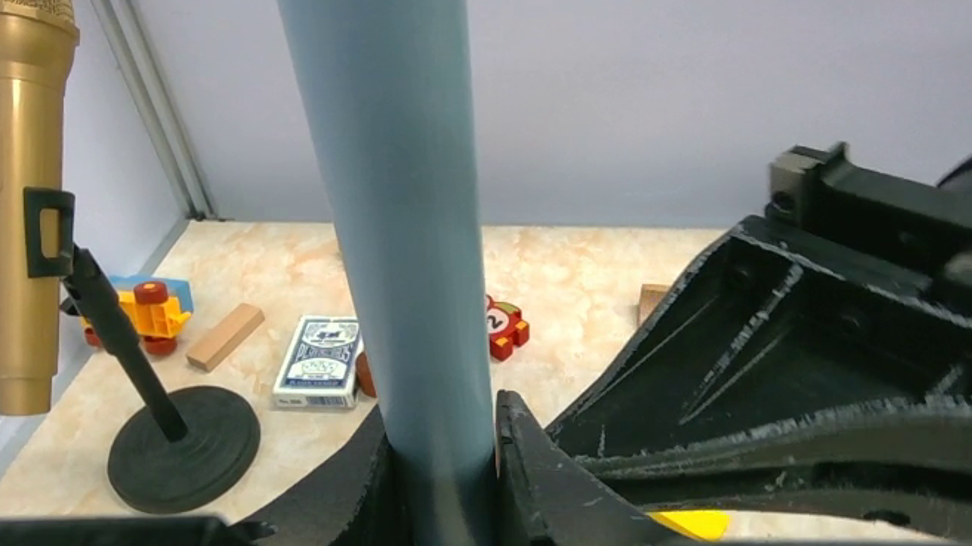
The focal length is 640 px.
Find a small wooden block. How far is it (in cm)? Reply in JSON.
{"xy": [222, 339], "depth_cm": 57.1}
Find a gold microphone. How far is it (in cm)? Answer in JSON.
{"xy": [17, 11], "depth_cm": 30.6}
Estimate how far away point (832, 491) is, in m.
0.142
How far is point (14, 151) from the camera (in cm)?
31.5
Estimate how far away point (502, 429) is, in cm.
12.1
